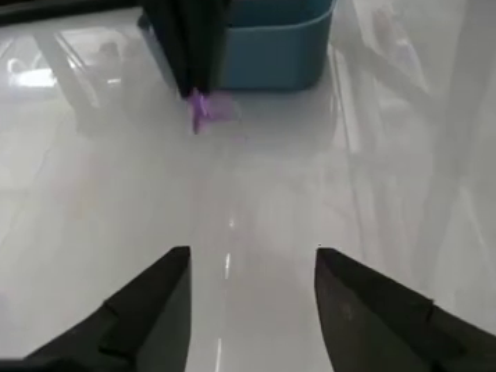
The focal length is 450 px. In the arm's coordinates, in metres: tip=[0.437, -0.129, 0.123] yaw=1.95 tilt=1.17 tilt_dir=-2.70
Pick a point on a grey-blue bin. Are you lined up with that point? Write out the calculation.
Grey-blue bin: pixel (291, 68)
Going straight down, the gripper lands: below the image
Offset right in the image ~ 0.036 m
Offset up in the image ~ 0.241 m
Image right, in the arm's axes = (cos(yaw), sin(yaw)) = (cos(1.95), sin(1.95)) = (-0.370, 0.929)
Image up, in the arm's axes = (-sin(yaw), cos(yaw)) = (-0.929, -0.370)
Move = offset right * image right + offset up * image up = 0.036 * (-0.370, 0.929) + 0.241 * (-0.929, -0.370) = (-0.237, -0.056) m
New position = tip + move = (0.437, -0.129) + (-0.237, -0.056) = (0.200, -0.185) m
Length of the move = sqrt((-0.237)**2 + (-0.056)**2) = 0.244 m
Lined up (within 0.02 m)? 0.244 >= 0.02, so no
